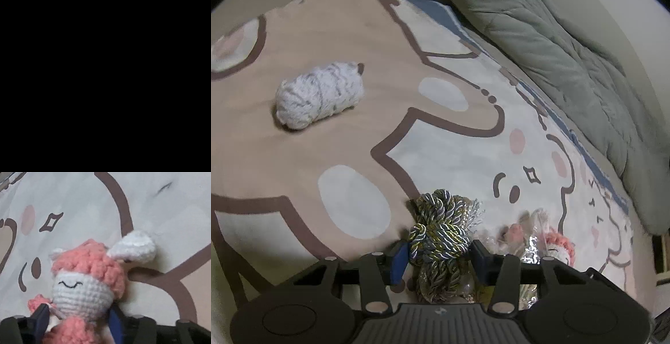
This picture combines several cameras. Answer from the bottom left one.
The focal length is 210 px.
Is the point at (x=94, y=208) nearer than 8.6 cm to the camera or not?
no

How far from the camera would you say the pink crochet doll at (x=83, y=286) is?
around 12.1 cm

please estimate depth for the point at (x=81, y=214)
around 21.5 cm

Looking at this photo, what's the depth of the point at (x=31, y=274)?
around 22.0 cm

